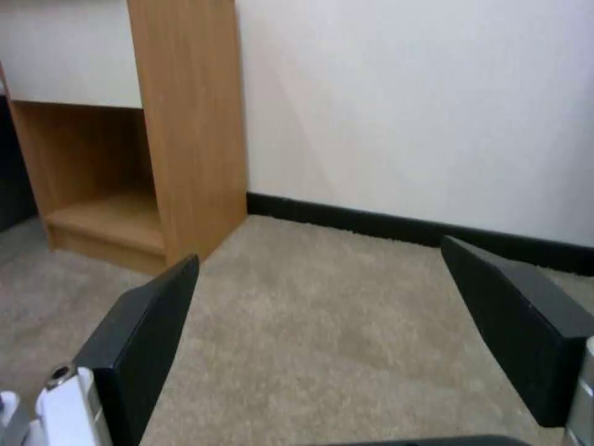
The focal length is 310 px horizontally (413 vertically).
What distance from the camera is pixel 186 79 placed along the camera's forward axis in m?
0.60

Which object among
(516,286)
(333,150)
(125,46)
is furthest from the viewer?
(333,150)

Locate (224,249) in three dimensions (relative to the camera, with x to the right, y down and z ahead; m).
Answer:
(-0.173, 0.055, 0.737)

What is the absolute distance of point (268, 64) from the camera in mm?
759

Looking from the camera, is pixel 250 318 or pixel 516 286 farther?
pixel 250 318

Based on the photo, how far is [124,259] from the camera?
67.4 cm

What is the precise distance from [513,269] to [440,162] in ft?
2.12

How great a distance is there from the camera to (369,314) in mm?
552

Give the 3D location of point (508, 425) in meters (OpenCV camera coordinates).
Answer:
(0.272, 0.198, 0.388)

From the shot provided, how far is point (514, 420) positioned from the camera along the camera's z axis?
0.39 meters

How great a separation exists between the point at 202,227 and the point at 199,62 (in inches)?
10.42

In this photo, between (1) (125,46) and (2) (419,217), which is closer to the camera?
(1) (125,46)

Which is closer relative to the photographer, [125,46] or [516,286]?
[516,286]

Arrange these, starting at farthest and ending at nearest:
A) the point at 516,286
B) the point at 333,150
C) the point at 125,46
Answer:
the point at 333,150 → the point at 125,46 → the point at 516,286

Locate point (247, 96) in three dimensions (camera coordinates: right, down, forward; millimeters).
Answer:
(-129, -242, 802)

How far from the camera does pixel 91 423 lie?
0.202ft

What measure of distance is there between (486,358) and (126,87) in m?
0.68

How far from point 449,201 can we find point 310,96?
1.233 ft

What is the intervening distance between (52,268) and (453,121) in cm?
91.7

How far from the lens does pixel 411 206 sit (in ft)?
2.40

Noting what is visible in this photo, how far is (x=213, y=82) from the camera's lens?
2.224 ft

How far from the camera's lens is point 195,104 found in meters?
0.63

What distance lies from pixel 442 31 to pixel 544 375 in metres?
0.66
